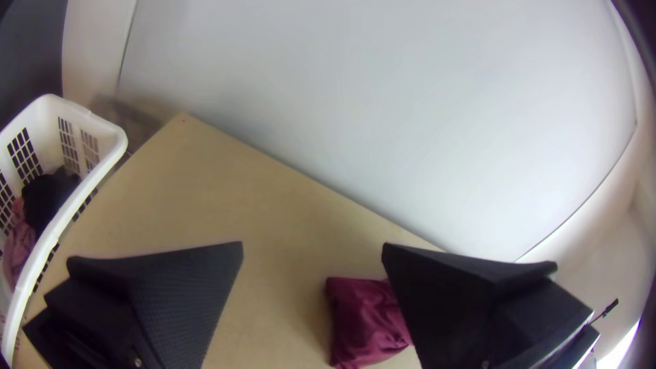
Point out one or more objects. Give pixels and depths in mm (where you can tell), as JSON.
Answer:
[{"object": "t-shirt", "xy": [361, 322], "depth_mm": 314}, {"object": "white laundry basket", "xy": [109, 137]}]

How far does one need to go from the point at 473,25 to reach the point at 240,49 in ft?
1.73

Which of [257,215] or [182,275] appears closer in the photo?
[182,275]

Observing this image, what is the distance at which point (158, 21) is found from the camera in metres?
0.40

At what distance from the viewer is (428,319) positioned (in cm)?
6.4

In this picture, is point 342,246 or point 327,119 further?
point 327,119

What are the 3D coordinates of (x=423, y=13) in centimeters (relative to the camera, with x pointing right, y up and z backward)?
(22.7, 35.7, -33.9)

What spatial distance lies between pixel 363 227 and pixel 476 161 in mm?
386

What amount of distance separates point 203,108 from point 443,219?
2.676 ft

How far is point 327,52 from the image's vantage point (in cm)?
43.4

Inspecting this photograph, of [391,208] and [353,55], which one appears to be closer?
[353,55]

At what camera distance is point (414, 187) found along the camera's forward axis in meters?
0.64

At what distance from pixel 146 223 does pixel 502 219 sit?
1.05 m

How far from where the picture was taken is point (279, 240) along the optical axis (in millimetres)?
395

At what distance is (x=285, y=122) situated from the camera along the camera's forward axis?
560 millimetres

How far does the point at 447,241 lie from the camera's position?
785mm

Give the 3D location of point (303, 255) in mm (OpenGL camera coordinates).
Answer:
(-13, -116, -400)

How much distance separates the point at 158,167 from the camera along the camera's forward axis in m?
0.35
